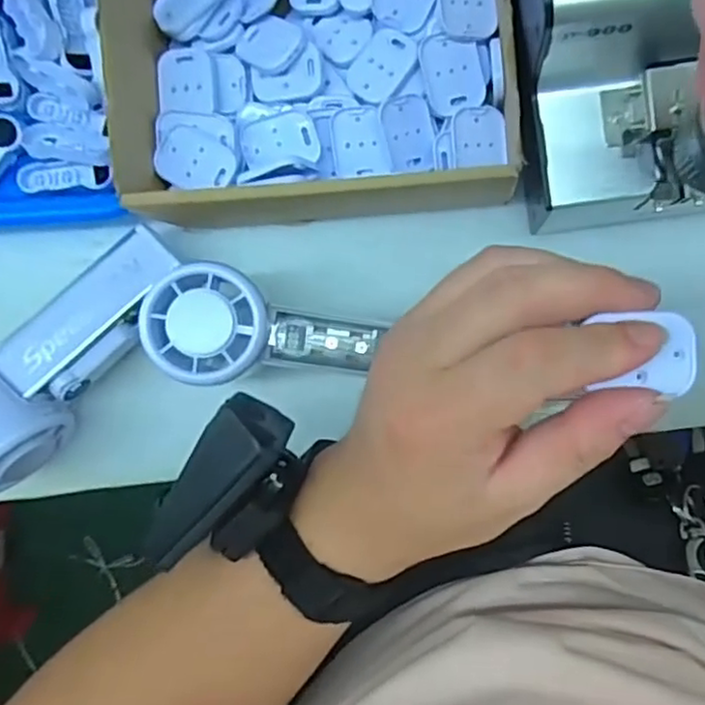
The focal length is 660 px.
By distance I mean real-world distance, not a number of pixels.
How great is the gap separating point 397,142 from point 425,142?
1.5 cm

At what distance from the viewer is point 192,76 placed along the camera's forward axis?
36.1 centimetres

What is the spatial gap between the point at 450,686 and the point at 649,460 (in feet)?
0.882

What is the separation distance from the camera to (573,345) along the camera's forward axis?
0.619 feet

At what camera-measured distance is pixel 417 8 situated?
13.33 inches

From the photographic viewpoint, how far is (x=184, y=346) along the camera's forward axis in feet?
1.074

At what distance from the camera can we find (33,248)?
426mm

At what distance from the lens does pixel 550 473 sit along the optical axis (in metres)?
0.210

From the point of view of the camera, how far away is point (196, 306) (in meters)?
0.328

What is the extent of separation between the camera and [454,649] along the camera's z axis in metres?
0.298

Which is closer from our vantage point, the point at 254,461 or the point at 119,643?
the point at 254,461

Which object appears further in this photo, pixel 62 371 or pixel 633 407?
pixel 62 371

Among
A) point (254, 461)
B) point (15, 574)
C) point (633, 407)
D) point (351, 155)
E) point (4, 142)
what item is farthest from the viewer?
point (15, 574)

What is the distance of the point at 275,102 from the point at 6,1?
154mm

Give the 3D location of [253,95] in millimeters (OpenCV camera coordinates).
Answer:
(-49, -136, 363)

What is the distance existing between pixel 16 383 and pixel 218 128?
0.161 metres

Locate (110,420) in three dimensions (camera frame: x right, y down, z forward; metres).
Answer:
(-0.130, 0.037, 0.402)

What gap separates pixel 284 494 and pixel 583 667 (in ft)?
0.496

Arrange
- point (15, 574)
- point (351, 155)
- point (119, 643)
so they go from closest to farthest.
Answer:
point (119, 643) < point (351, 155) < point (15, 574)

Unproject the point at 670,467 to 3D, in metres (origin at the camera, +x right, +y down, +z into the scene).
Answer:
(0.238, 0.086, 0.463)

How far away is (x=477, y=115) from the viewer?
0.335 metres

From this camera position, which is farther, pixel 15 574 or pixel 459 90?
pixel 15 574

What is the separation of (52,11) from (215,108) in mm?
99
